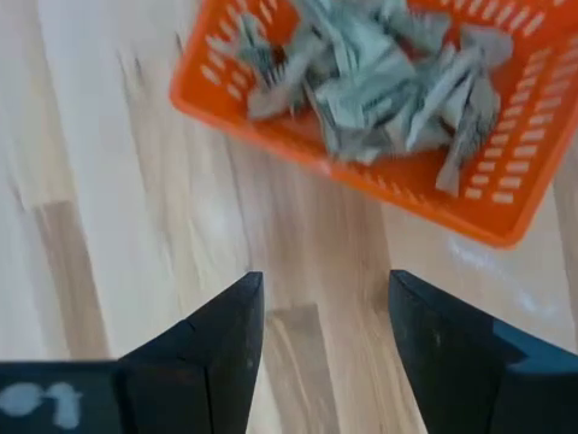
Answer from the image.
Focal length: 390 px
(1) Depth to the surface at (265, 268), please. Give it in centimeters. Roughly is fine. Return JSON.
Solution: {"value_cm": 22}
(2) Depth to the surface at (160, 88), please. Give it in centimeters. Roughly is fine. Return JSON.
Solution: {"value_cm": 22}
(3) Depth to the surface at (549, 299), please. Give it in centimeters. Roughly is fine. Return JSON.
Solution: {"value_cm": 20}
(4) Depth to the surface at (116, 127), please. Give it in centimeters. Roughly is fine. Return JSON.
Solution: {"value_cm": 23}
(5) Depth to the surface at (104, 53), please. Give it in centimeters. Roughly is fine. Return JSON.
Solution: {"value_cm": 23}
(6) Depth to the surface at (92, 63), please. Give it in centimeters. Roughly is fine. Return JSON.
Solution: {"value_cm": 23}
